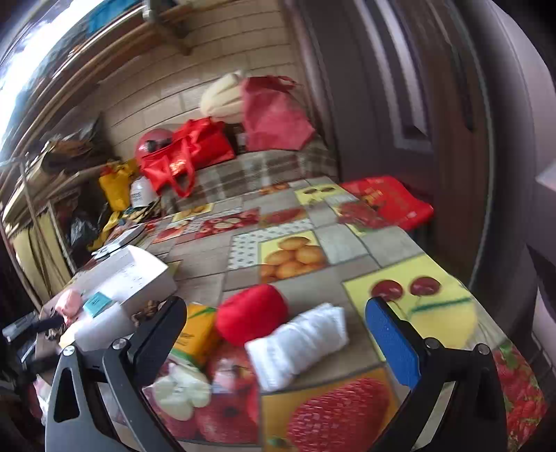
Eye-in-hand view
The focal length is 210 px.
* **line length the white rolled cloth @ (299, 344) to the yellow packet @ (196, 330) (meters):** 0.11
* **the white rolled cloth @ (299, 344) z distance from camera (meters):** 0.14
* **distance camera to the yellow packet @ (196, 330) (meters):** 0.19
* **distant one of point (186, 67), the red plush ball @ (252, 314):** point (186, 67)
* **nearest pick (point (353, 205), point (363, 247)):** point (363, 247)
